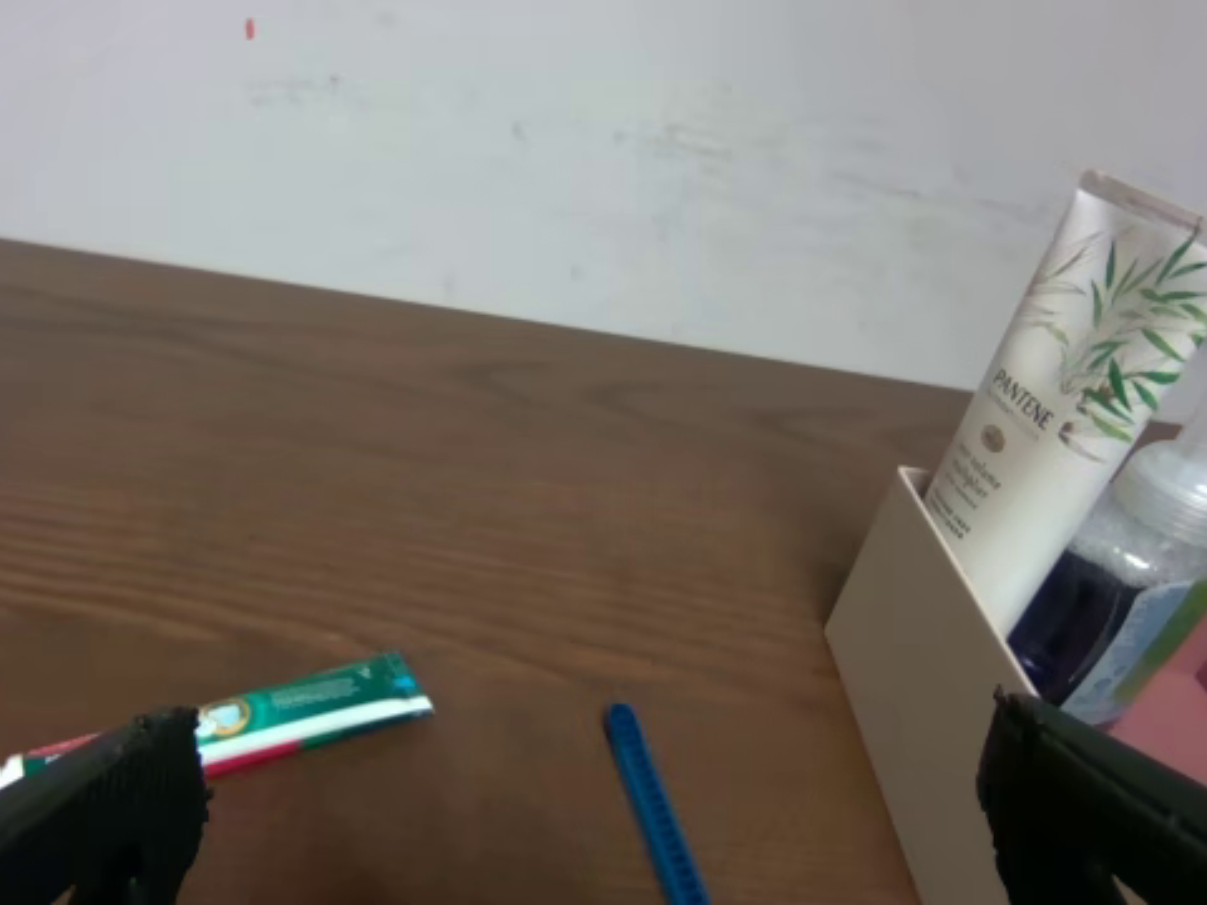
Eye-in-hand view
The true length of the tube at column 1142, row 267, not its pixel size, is 12.5 centimetres.
